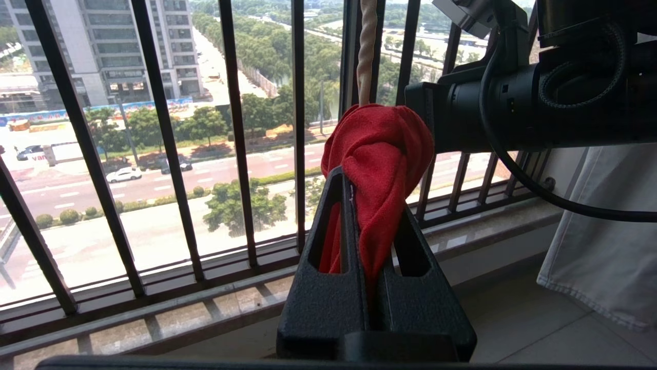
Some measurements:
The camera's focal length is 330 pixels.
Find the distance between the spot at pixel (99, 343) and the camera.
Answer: roughly 46.9 centimeters
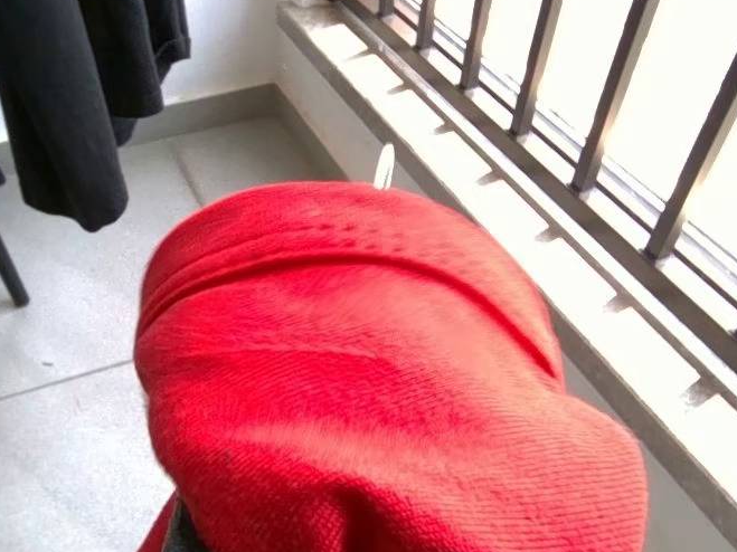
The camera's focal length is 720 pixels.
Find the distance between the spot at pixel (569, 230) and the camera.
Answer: roughly 93.8 centimeters
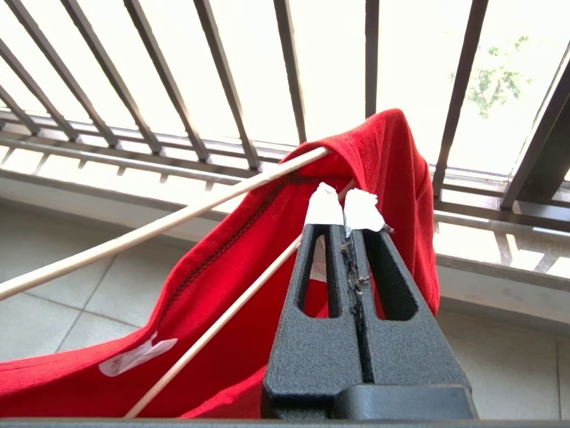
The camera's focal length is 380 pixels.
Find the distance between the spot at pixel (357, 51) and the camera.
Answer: roughly 60.2 centimeters
